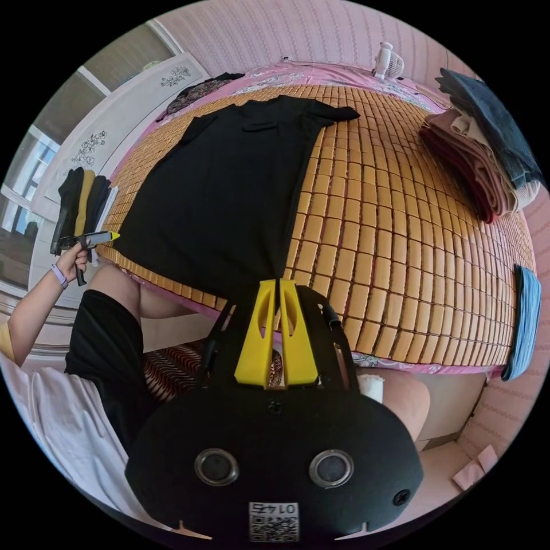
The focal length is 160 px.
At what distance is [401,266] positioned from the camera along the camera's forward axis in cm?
17.9

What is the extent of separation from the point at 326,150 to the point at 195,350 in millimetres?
560

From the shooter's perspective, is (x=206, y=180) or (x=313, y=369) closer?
(x=313, y=369)

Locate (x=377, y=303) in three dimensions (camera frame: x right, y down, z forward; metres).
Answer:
(0.128, 0.030, 0.180)

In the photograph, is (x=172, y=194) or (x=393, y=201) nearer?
(x=393, y=201)

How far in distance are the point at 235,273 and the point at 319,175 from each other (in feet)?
0.679

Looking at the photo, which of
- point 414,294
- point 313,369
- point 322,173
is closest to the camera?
point 313,369

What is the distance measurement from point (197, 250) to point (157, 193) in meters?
0.247

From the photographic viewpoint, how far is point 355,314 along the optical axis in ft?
0.606

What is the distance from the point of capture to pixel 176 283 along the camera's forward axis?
247mm

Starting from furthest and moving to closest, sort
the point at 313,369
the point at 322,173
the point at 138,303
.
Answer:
the point at 138,303
the point at 322,173
the point at 313,369

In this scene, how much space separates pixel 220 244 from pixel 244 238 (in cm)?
4.0

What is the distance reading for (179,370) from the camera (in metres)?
0.308

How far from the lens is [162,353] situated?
35.6cm

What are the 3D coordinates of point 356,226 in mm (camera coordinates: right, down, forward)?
(111, -75, 200)

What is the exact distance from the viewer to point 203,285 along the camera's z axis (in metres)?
0.233

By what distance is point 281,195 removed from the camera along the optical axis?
0.741 ft

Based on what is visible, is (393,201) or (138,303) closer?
(393,201)

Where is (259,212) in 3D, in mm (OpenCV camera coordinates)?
(-25, -101, 228)

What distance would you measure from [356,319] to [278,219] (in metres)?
0.171

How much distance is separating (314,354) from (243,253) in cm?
18.4

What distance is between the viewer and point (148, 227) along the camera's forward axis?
28.3 cm

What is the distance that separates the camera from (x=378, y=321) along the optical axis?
177 mm
